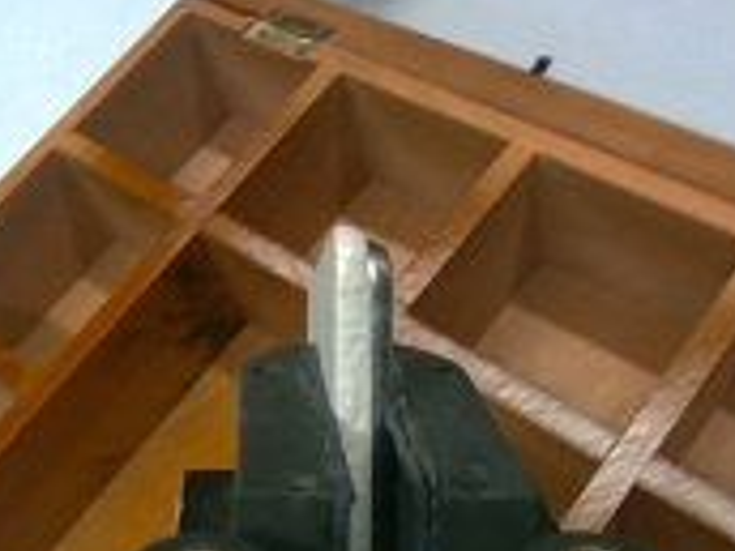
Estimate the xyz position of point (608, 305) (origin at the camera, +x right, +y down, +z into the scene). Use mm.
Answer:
(65, 9, 264)

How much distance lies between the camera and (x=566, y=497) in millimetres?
215

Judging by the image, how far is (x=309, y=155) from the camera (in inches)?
10.85

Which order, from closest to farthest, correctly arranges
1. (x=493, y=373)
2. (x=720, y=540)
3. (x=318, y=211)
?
1. (x=720, y=540)
2. (x=493, y=373)
3. (x=318, y=211)

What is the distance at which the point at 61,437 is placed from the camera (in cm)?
24.0

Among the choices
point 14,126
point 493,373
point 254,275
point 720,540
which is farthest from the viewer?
point 14,126

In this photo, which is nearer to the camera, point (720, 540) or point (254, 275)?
point (720, 540)

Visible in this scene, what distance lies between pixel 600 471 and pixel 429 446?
119 mm

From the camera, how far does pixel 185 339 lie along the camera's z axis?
26.6 cm

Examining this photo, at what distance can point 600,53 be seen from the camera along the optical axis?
320mm

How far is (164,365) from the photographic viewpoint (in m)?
0.26

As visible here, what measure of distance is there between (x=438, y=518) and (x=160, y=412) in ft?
0.68

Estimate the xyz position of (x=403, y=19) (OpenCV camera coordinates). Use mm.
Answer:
(11, -91, 345)

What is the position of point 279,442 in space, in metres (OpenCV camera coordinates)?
(-0.008, 0.015, 0.084)

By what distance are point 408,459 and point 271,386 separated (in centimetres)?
1.9

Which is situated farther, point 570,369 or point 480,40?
point 480,40

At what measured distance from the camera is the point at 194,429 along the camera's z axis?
270 millimetres

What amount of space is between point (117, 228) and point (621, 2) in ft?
0.60

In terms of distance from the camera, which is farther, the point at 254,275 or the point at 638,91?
the point at 638,91

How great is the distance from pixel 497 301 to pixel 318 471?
191 mm

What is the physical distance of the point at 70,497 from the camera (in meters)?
0.25

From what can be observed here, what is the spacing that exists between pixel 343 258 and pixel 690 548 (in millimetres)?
133

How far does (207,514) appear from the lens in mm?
91
